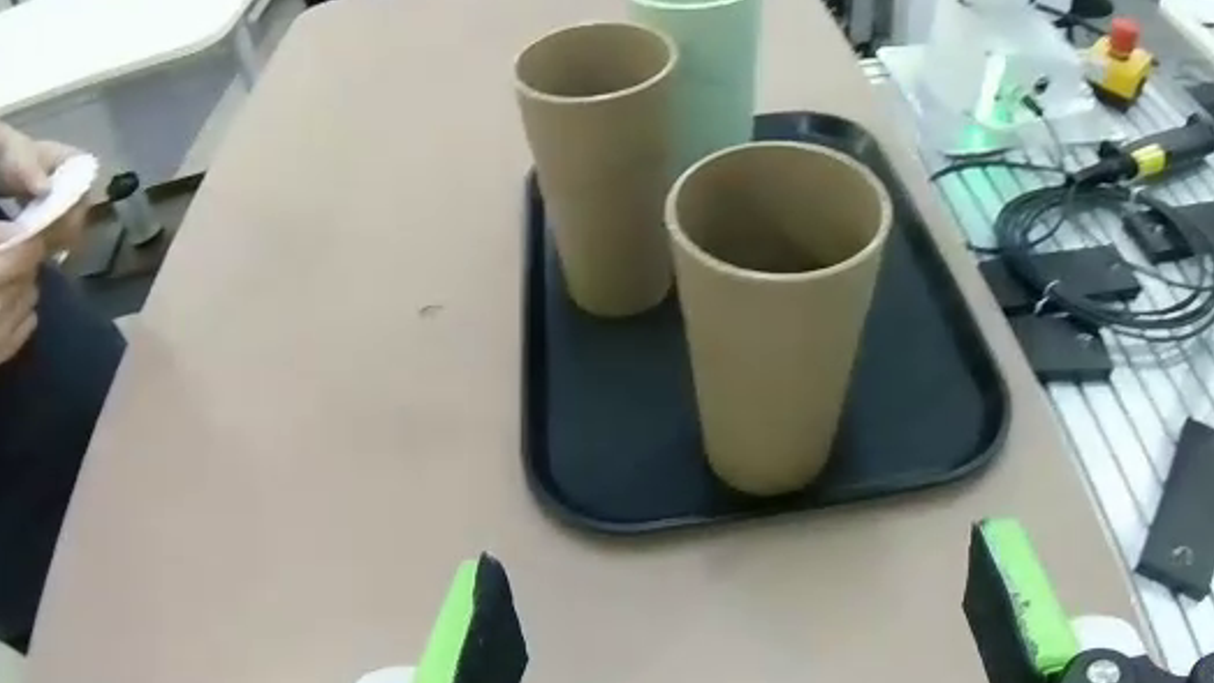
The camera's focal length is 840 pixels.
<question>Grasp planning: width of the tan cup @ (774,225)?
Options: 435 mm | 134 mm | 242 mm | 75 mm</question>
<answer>75 mm</answer>
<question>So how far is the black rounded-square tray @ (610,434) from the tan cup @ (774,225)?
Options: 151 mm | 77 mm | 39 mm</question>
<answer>151 mm</answer>
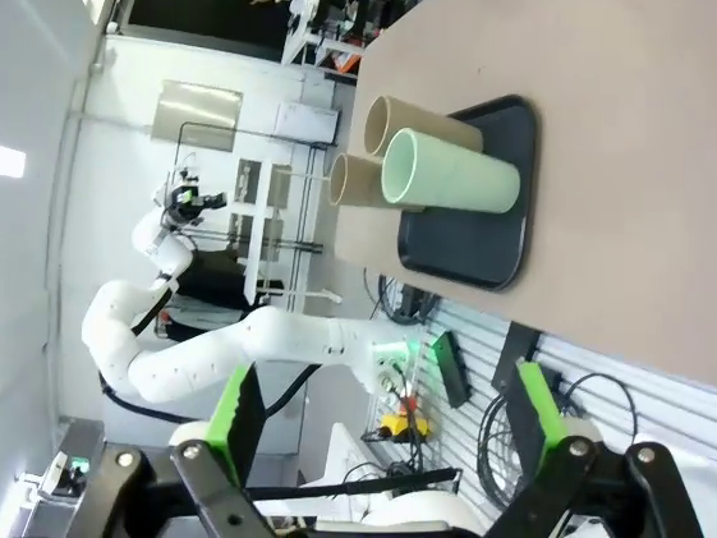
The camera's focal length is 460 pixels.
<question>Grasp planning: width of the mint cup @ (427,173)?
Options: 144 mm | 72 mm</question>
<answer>72 mm</answer>
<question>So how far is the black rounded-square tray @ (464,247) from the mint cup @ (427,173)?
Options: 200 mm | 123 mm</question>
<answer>200 mm</answer>
